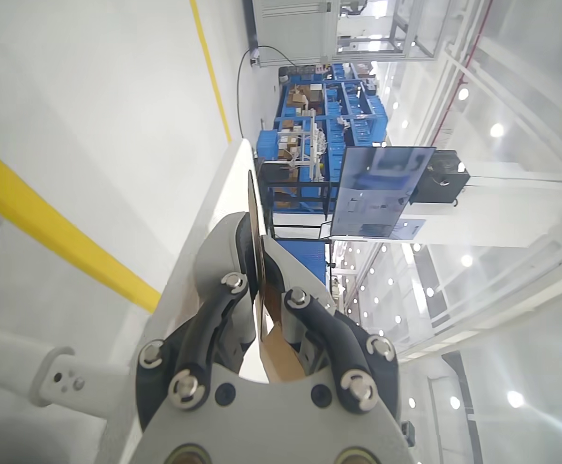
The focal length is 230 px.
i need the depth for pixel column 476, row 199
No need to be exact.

3.67 m

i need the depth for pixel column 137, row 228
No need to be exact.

0.91 m

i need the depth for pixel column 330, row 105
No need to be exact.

4.52 m

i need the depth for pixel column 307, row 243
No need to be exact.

4.39 m

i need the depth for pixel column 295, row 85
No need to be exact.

4.87 m

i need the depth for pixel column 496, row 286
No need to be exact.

3.87 m

